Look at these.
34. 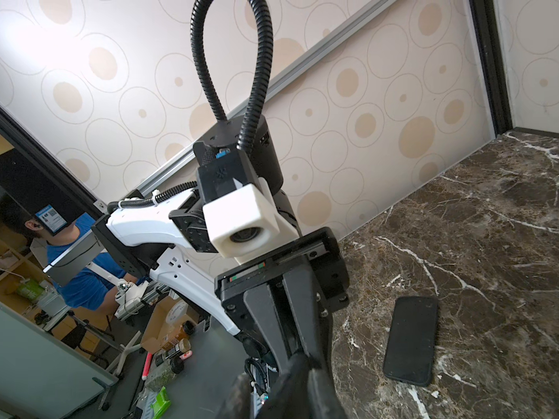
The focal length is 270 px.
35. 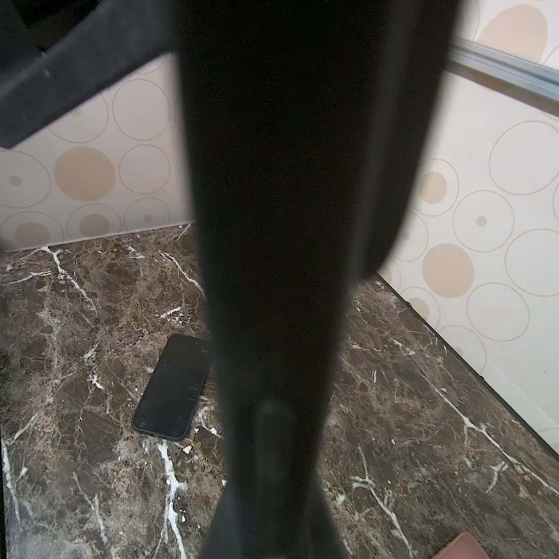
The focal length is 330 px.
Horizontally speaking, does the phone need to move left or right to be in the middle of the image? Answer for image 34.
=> Left
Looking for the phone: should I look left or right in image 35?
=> Left
